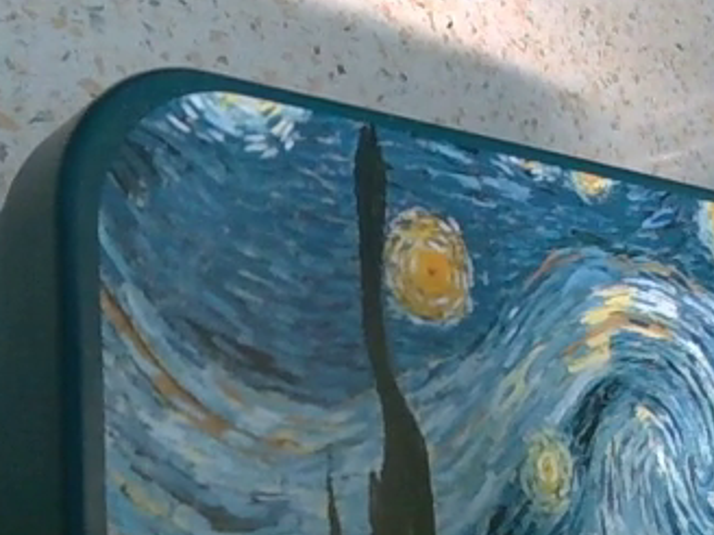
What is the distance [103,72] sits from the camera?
0.155 m

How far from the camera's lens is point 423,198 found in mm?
97

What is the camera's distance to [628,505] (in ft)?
0.352

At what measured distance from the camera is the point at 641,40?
29.6cm

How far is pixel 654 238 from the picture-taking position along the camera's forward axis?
12.2 cm

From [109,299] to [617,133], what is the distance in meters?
0.230

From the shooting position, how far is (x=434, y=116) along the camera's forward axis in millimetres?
216

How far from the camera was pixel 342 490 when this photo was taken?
82 millimetres

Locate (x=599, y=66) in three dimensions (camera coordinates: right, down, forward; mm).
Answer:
(75, -63, 275)

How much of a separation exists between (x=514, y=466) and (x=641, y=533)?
0.023m

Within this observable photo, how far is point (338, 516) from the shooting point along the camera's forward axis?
81mm

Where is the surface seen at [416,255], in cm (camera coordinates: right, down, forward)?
(0.6, -0.1, 9.4)

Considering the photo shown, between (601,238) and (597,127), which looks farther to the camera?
(597,127)

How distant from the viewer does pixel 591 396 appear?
0.107 meters

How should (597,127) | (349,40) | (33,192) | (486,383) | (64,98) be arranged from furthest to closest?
(597,127) > (349,40) > (64,98) > (486,383) > (33,192)

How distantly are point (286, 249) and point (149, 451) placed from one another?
0.024m

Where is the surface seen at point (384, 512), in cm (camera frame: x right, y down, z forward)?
(0.3, 2.4, 8.5)

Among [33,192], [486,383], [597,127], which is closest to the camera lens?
[33,192]

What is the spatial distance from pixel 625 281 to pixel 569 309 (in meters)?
0.013

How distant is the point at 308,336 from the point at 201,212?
1.6 cm

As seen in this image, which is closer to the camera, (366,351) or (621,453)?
(366,351)

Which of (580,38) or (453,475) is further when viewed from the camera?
(580,38)

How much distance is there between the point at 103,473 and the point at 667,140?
265 mm
